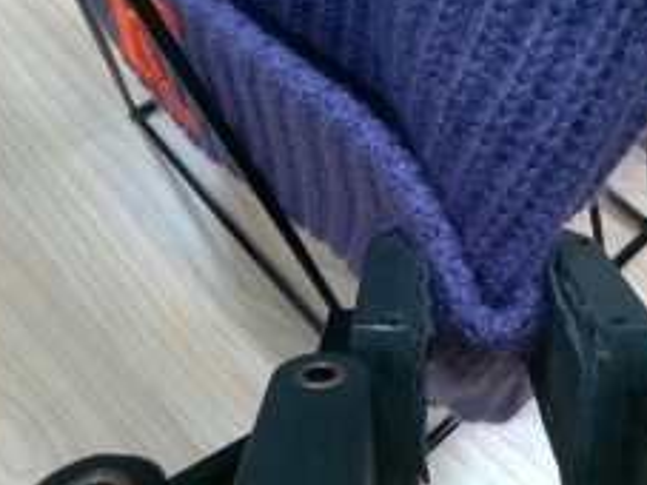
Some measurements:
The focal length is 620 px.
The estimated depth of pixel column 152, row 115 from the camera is 28.8 centimetres.
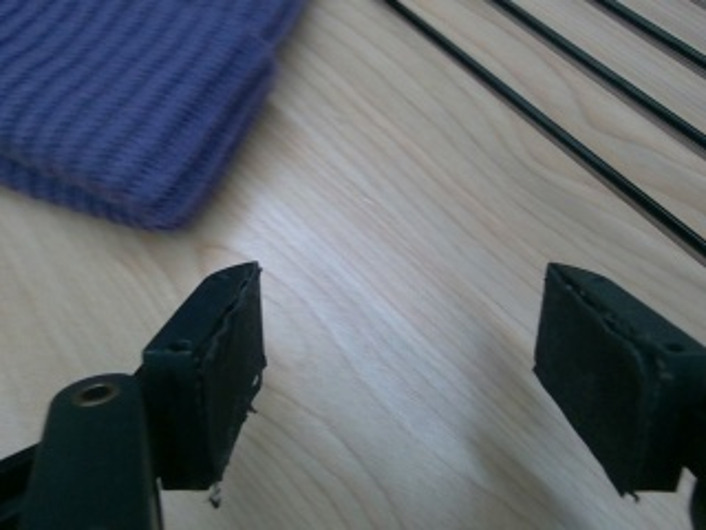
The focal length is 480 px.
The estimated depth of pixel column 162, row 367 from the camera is 6.5 centimetres.
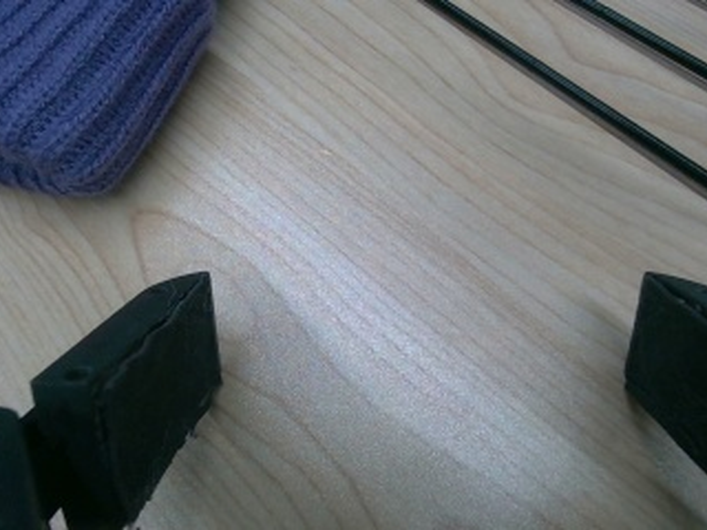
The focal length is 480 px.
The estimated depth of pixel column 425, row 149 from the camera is 12.4 centimetres.
